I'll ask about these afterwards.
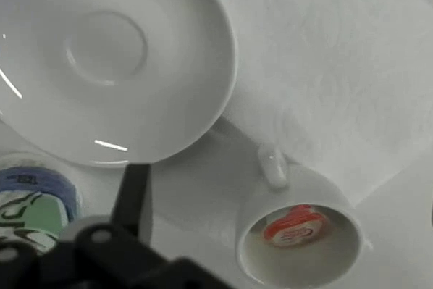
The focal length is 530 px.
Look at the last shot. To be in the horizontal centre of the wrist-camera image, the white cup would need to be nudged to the left.
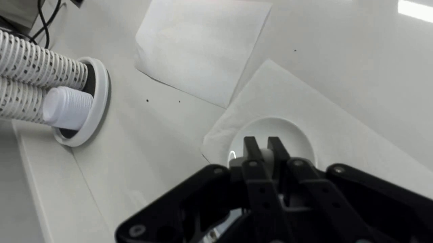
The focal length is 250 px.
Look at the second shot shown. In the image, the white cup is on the left.
